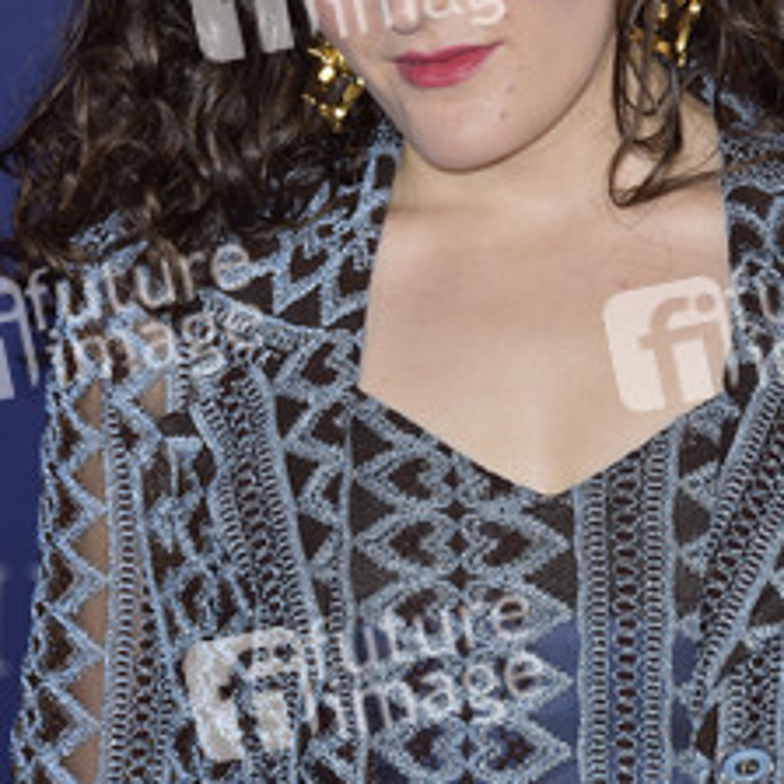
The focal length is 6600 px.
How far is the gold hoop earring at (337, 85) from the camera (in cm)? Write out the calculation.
Opposite edges: (307, 51), (358, 102)
True size ≈ 2.9 cm
Size in the image = √((358 − 307)² + (102 − 51)²) = 72 px
Depth = focal length × true size / size in the image = 6600 × 2.9 / 72 = 265.8 cm
